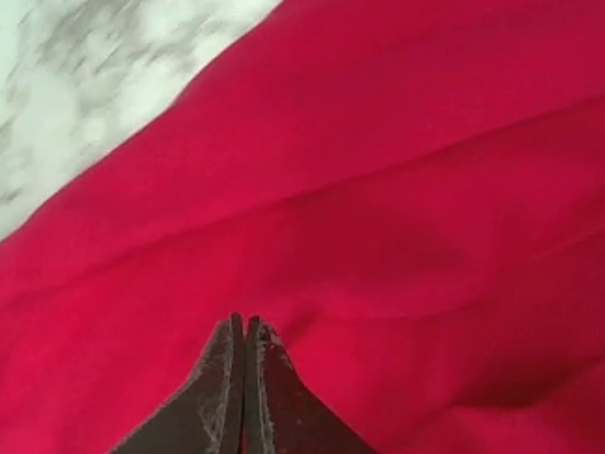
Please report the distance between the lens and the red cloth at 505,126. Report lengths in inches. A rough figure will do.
7
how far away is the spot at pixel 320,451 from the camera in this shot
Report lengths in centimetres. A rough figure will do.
8
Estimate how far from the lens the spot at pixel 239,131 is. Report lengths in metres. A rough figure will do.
0.19
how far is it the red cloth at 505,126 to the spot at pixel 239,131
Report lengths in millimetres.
66
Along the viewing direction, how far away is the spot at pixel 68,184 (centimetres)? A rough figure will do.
21
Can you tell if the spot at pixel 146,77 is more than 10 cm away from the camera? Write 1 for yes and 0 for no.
1
